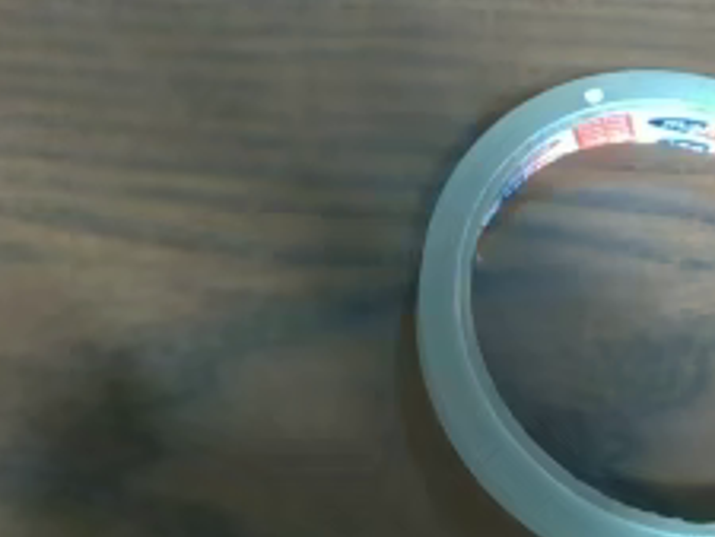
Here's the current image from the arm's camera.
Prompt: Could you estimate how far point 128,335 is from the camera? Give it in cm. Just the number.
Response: 19.5

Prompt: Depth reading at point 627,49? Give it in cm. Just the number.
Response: 21.9

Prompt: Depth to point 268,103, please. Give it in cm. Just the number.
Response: 21.3

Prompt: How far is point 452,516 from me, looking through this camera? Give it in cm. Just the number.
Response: 18.5

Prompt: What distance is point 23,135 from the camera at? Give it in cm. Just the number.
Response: 21.0

